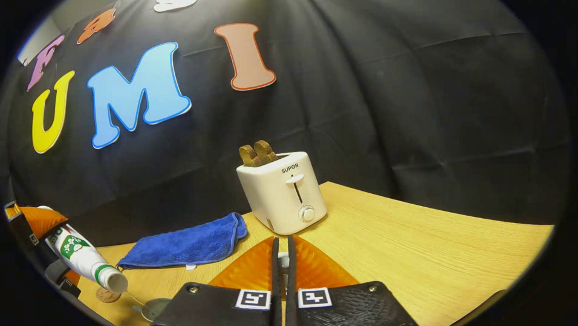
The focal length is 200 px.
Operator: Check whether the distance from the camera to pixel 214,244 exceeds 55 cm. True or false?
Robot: false
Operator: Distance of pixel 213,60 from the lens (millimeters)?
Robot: 497 mm
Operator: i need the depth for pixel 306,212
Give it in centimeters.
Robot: 33.7 cm
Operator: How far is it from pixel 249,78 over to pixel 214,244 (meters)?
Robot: 0.543 m
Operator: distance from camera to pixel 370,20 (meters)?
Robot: 0.390 m
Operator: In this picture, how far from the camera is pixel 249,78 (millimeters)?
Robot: 554 mm
